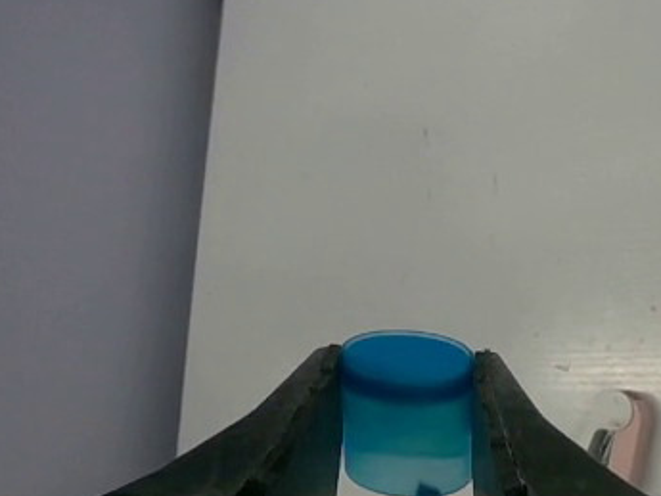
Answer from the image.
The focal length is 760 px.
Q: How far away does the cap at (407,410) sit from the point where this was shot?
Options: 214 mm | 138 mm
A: 138 mm
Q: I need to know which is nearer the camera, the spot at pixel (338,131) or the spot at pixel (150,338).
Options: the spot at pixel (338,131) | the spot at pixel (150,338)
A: the spot at pixel (338,131)
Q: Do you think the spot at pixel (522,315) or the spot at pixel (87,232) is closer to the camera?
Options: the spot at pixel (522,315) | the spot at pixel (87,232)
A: the spot at pixel (522,315)
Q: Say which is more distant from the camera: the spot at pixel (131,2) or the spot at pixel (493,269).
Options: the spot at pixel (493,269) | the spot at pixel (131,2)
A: the spot at pixel (131,2)
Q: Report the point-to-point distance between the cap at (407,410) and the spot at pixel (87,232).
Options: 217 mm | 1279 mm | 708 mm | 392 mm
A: 708 mm
